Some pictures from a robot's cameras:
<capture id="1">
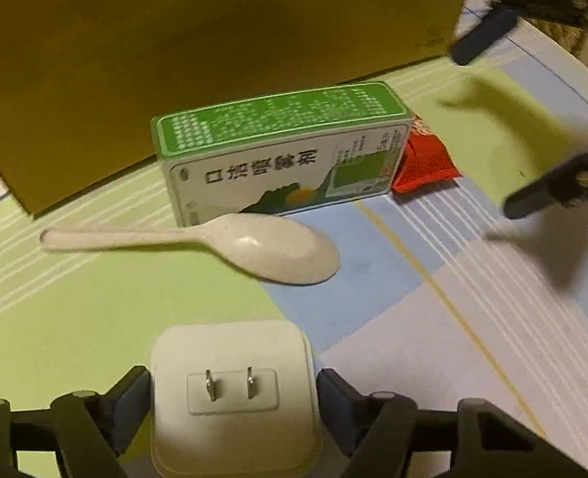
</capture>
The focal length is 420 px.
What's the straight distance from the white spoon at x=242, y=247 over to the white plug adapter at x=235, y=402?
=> 74 mm.
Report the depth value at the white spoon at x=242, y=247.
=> 180 mm.
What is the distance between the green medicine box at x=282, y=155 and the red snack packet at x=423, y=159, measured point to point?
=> 87 mm.
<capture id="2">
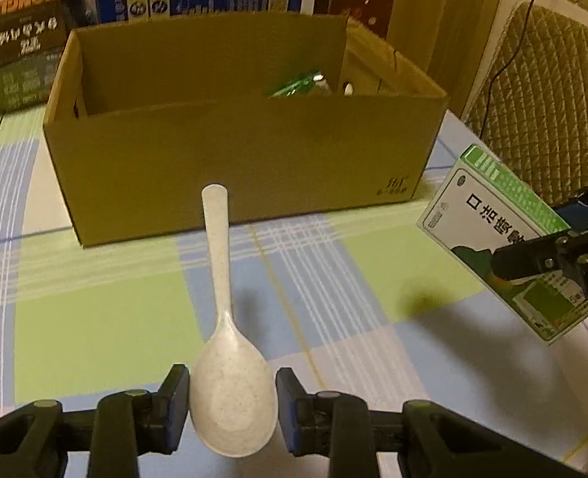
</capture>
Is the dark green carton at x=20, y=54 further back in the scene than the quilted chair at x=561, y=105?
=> No.
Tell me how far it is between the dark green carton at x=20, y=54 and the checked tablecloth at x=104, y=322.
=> 382 mm.
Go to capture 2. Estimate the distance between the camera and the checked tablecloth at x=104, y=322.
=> 288 mm.
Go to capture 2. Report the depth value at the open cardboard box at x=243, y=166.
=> 329 mm.
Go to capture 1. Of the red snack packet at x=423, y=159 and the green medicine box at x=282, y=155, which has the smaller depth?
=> The green medicine box.
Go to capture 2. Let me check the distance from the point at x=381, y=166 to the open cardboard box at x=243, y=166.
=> 133 mm.
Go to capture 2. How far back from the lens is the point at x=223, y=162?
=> 319 mm.
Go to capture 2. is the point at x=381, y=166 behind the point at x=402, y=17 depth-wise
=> No.
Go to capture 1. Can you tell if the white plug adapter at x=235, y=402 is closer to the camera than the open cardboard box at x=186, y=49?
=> Yes.
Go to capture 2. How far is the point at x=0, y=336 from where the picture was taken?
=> 260 mm.
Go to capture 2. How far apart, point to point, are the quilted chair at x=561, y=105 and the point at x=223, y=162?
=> 839 mm.
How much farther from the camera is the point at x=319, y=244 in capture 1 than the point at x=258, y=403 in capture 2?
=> 42 mm.
